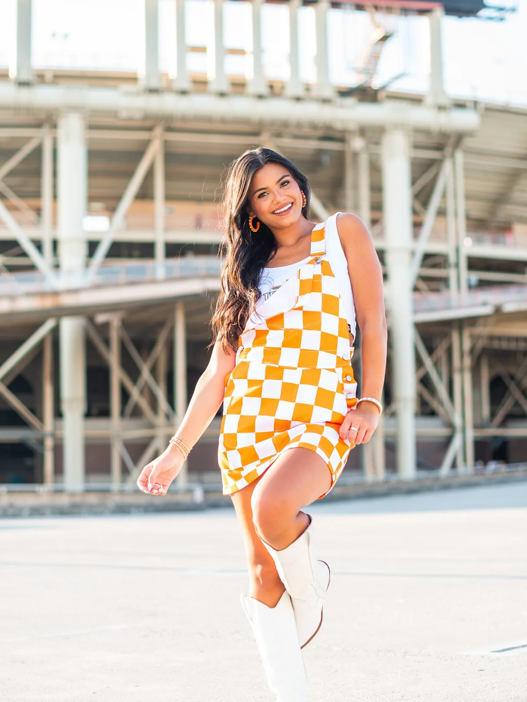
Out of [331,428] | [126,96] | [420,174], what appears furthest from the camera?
[420,174]

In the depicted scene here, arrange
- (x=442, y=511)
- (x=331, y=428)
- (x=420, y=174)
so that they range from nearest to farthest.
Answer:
(x=331, y=428) → (x=442, y=511) → (x=420, y=174)

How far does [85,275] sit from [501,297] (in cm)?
1666

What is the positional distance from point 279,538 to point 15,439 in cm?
3627

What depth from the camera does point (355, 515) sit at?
16329mm

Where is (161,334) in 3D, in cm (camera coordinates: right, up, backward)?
(-384, 63, -3480)

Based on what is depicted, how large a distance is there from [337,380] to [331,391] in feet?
0.20

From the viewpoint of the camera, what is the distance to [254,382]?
288 centimetres

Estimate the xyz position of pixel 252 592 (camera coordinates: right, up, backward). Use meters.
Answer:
(-0.03, -0.76, -2.87)

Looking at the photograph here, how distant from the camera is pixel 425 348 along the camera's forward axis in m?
41.8

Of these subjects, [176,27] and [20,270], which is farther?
[20,270]

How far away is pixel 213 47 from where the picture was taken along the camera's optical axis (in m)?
32.7

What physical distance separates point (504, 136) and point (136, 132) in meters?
16.1

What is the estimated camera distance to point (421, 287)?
41.3 meters

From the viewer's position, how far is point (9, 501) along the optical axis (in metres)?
20.7

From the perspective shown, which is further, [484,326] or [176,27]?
[484,326]

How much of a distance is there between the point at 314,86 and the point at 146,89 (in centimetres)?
609

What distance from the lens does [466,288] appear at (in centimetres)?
3955

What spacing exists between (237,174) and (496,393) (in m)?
47.8

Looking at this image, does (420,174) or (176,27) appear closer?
(176,27)

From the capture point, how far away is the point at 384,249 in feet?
118

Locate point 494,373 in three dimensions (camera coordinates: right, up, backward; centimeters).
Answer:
(1174, -116, -4694)

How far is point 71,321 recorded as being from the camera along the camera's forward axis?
3146 centimetres
